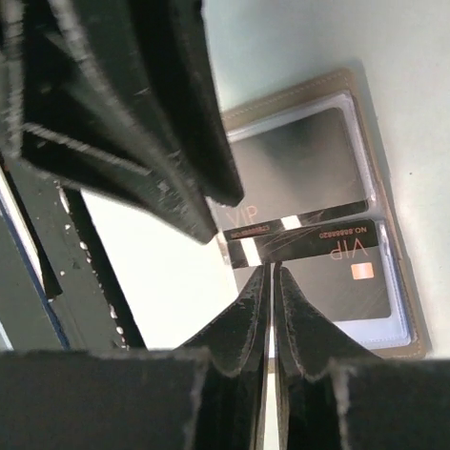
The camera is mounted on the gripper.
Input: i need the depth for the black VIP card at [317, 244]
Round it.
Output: 22 cm from the camera.
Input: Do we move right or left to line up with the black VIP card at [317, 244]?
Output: Looks like right.
